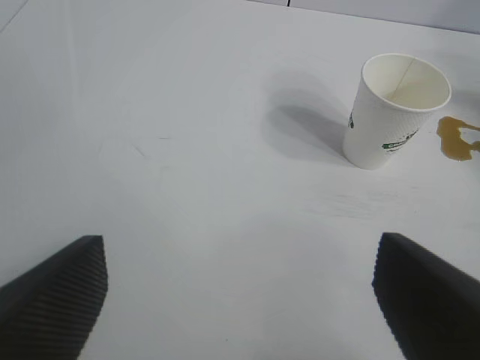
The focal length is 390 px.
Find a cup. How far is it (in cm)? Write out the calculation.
Pixel: (402, 89)
Edges: (343, 145), (426, 62)
Size in pixels = √((426 − 343)² + (145 − 62)²) = 117 px
True size ≈ 12.8 cm
Distance = focal length × true size / size in pixels = 390 × 12.8 / 117 = 42.7 cm
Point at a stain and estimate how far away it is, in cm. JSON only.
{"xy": [455, 148], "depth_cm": 51.8}
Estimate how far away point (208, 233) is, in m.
0.404
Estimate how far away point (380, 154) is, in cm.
44.7
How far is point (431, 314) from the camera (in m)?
0.094
